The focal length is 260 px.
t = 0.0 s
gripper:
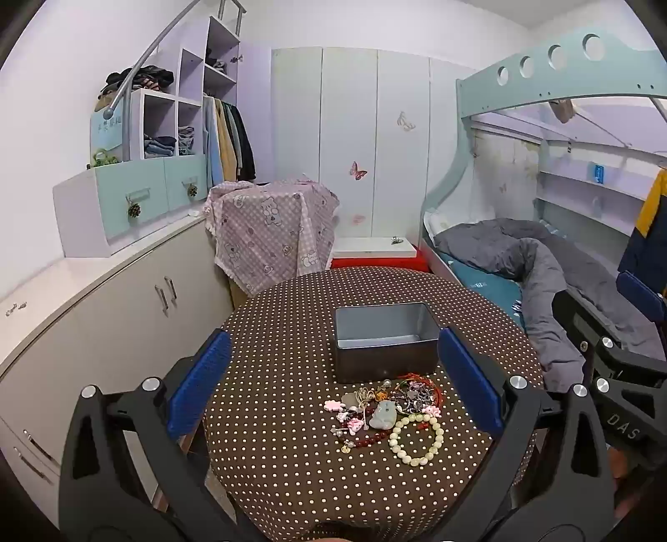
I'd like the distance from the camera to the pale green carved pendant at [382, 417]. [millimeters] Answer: Roughly 248 millimeters from the viewpoint.
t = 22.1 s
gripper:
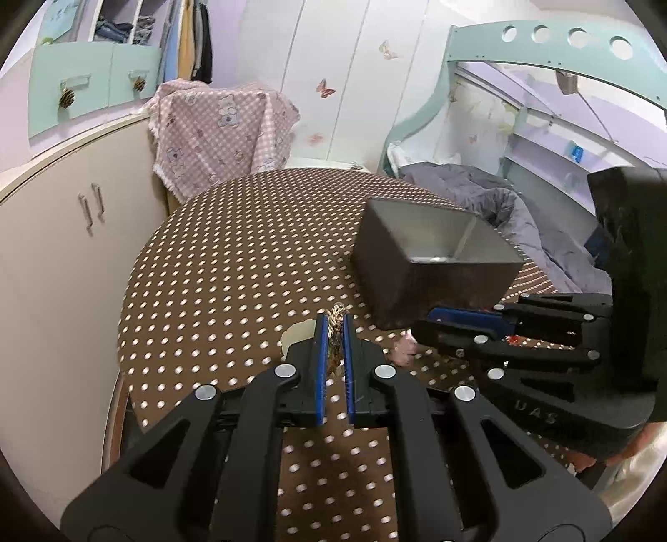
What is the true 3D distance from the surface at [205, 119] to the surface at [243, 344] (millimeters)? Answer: It comes to 944 millimeters.
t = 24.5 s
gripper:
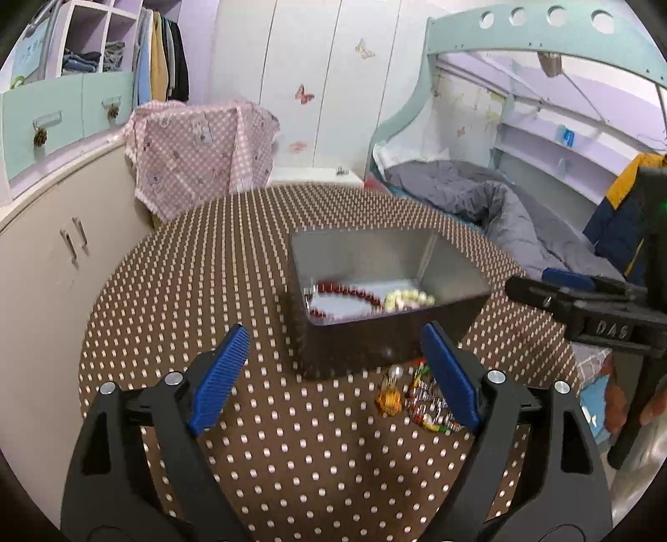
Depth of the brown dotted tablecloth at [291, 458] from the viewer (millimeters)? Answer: It's roughly 116 millimeters from the lens.
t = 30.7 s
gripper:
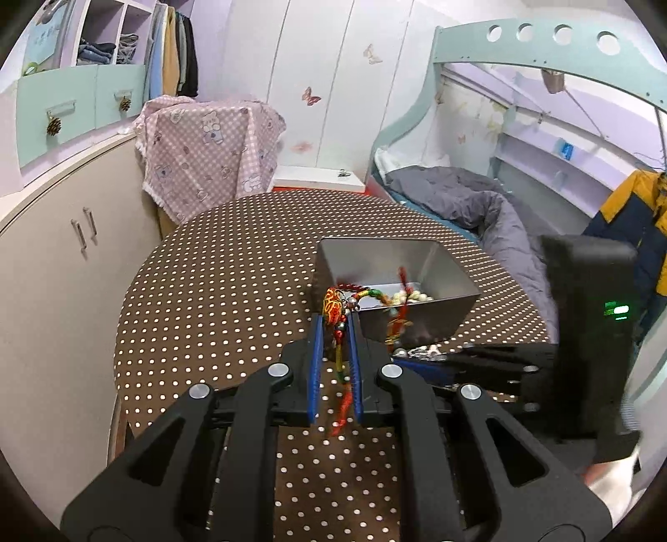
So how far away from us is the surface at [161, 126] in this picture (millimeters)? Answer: Roughly 726 millimeters from the viewpoint.
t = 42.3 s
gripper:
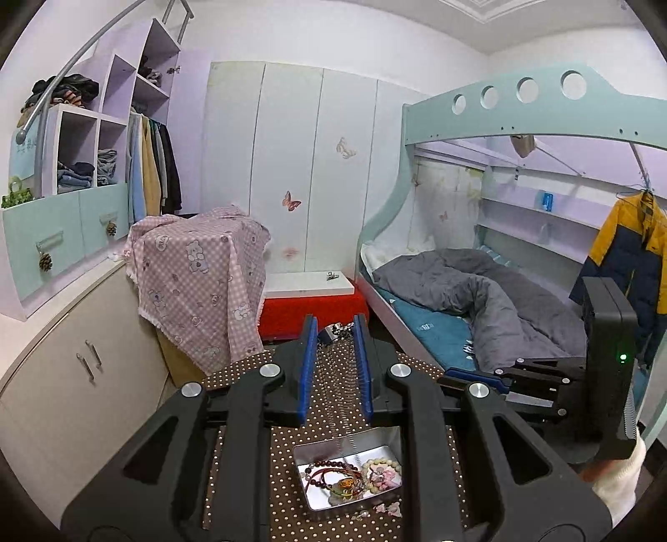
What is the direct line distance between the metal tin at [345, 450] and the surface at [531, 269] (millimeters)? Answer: Looks like 1875 millimeters.
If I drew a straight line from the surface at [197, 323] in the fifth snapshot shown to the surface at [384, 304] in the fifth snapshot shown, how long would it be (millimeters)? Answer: Roughly 984 millimeters in a straight line.
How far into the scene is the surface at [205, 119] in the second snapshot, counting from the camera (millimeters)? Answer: 772 millimeters.
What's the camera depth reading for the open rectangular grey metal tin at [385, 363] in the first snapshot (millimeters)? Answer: The depth is 304 millimeters.
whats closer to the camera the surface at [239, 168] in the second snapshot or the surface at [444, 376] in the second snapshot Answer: The surface at [444, 376] in the second snapshot, by the look of it.
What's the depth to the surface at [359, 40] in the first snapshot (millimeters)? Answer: 1349 millimeters.
